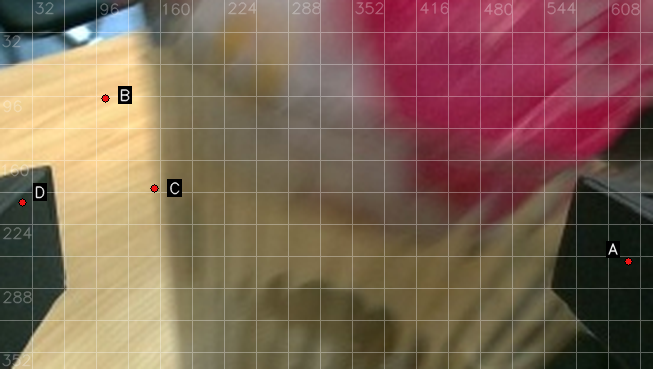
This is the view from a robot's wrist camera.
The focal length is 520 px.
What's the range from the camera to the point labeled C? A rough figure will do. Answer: 45 centimeters
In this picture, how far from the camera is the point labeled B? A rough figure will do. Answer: 54 centimeters
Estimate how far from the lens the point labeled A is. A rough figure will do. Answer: 8 centimeters
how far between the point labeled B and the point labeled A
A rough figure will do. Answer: 55 centimeters
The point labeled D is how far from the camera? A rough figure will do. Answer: 7 centimeters
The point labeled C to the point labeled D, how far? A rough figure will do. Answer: 39 centimeters
